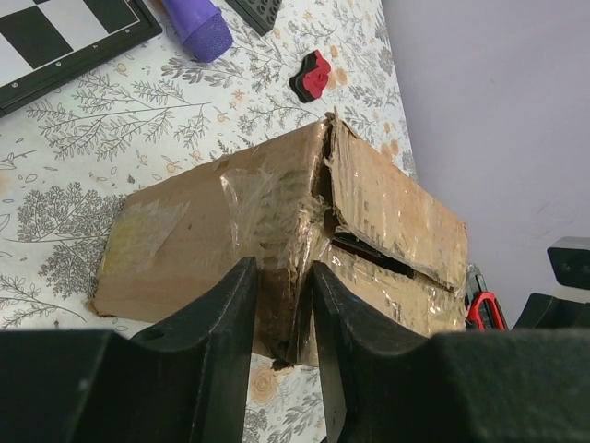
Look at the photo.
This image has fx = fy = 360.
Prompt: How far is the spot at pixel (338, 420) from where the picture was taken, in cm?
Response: 7

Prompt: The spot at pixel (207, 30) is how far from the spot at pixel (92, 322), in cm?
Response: 28

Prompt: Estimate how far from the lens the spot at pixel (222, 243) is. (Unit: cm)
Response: 17

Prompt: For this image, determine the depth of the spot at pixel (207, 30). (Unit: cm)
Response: 34

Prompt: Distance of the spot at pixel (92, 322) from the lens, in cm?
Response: 28

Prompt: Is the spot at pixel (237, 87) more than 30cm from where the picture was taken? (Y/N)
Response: Y

